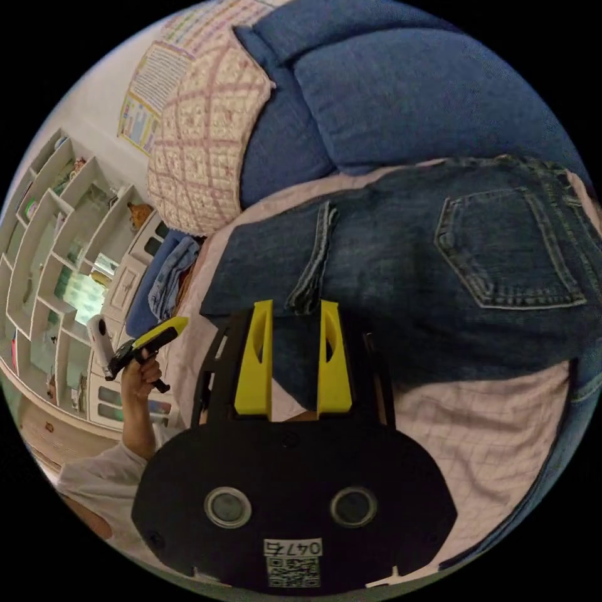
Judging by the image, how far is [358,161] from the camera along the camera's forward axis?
375 mm

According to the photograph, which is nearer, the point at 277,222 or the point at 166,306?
the point at 277,222

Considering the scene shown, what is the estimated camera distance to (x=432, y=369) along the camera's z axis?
17.6 cm

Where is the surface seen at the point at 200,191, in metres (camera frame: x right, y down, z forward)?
(-0.471, -0.522, 0.637)

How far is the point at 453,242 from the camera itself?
192mm

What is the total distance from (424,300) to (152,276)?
1.657m

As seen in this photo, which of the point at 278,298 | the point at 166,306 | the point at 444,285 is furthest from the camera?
the point at 166,306

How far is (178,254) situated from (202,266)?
0.284 meters

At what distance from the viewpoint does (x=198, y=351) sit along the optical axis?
1.756 ft

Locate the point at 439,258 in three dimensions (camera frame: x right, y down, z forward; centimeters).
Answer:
(19.5, -6.7, 20.3)

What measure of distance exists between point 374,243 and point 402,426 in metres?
0.283

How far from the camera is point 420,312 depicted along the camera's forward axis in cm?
20.2

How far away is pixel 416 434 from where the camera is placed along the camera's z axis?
0.158 meters

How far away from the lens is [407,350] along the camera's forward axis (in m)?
0.200

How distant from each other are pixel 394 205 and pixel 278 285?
0.290m

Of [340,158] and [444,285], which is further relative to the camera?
[340,158]

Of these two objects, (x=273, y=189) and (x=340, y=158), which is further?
(x=273, y=189)

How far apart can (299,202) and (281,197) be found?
0.363 ft

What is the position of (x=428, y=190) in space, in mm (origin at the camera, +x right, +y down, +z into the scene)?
(239, -216, 243)

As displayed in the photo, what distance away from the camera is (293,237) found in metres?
0.424

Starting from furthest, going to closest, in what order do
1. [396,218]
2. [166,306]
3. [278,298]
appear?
[166,306]
[278,298]
[396,218]

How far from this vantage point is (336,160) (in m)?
0.415

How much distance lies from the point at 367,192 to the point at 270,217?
337 mm
